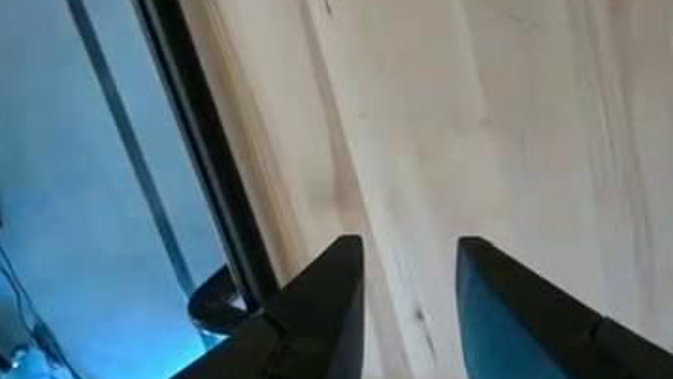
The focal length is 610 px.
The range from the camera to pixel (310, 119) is 36.6 cm.
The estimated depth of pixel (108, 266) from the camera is 228.6 cm.
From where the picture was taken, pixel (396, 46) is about 31.4 cm away.
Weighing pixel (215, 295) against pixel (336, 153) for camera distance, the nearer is pixel (336, 153).
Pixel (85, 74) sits 187.6 cm from the camera.
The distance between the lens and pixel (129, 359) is 250.3 cm.
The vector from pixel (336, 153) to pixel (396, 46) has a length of 8.1 cm.
